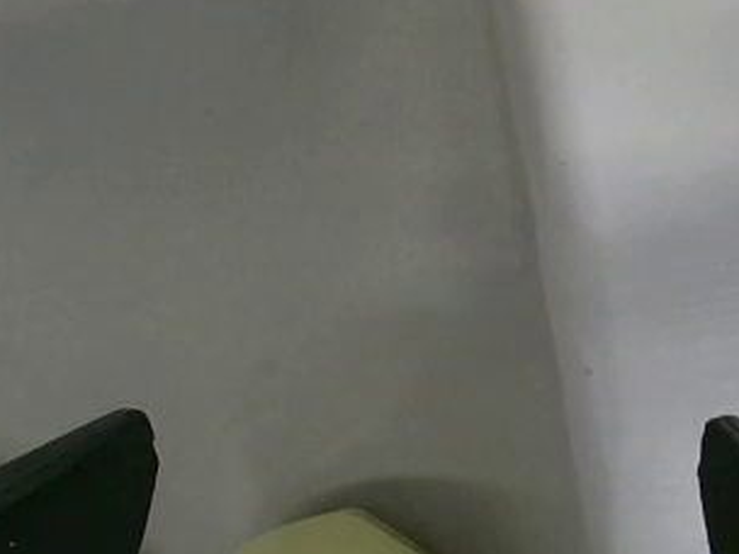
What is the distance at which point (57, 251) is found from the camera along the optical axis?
0.936 ft

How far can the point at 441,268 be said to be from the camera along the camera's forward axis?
0.263 meters

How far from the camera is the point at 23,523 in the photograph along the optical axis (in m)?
0.112

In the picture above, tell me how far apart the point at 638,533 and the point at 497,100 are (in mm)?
133

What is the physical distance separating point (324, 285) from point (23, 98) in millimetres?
99

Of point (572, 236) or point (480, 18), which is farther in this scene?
point (572, 236)

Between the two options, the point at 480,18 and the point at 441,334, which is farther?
the point at 441,334

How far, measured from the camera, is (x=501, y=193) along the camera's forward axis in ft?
0.834

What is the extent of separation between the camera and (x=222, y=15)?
0.866ft

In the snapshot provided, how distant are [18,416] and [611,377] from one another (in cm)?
17.7

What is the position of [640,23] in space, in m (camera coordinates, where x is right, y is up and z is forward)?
(0.074, 0.069, 0.255)

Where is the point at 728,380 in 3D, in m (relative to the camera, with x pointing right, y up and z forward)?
(0.103, -0.030, 0.264)

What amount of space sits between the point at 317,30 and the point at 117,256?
8.7 cm

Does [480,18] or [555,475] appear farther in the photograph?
[555,475]

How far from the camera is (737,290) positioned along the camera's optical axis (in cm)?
26.0

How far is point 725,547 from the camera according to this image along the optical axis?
0.129 metres

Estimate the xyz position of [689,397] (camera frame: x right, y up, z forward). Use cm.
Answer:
(9.2, -3.5, 26.7)

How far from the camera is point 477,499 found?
27.2 cm

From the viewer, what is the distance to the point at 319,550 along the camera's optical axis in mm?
238

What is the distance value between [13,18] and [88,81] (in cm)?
2.6

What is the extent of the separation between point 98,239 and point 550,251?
0.425ft
